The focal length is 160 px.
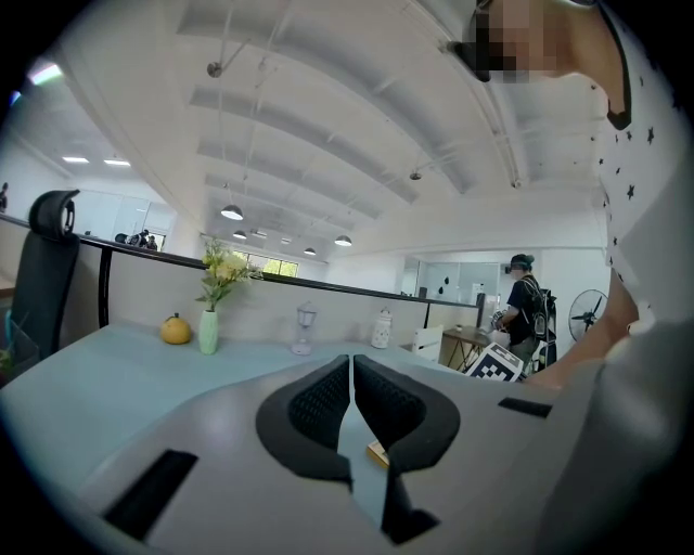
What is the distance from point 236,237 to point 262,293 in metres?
5.965

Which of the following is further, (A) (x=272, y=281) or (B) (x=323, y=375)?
(A) (x=272, y=281)

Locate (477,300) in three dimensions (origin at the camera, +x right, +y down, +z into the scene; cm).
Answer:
(250.5, 49.9, 266.9)

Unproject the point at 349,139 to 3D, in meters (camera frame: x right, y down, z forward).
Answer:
(0.034, -2.601, 2.607)

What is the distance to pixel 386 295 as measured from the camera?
37.81 inches

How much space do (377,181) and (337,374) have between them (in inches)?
162.60

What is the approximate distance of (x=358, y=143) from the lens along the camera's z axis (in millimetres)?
2685

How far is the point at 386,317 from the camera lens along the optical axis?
2.468 ft

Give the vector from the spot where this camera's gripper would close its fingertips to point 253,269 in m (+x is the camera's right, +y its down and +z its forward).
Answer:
(-0.303, -0.071, 0.360)

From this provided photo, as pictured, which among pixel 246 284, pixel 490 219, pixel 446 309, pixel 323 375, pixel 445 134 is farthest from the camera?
pixel 490 219

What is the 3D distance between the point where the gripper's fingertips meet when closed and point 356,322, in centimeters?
72.9

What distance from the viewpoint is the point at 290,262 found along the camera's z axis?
582.4cm

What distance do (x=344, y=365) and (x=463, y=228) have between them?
13.406 feet

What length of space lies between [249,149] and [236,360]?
4.191 m

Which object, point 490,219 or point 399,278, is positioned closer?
point 490,219

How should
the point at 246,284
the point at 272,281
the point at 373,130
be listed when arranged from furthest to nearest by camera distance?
the point at 373,130 > the point at 272,281 > the point at 246,284

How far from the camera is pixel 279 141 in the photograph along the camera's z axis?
2.637m

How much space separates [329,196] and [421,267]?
141.66 inches

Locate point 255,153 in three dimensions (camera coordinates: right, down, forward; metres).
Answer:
(-2.105, -2.777, 2.931)

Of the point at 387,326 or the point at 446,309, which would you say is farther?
the point at 446,309

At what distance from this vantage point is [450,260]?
462.3 centimetres

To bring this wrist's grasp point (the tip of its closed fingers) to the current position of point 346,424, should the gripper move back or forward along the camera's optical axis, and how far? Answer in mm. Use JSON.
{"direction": "forward", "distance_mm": 143}

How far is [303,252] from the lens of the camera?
600.4 cm

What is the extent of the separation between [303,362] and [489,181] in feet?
14.204

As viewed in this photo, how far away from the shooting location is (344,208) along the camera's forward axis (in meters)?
4.935

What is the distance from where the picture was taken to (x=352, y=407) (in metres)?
0.309

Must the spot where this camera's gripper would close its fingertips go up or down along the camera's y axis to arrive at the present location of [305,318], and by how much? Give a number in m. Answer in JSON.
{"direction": "down", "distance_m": 0.095}
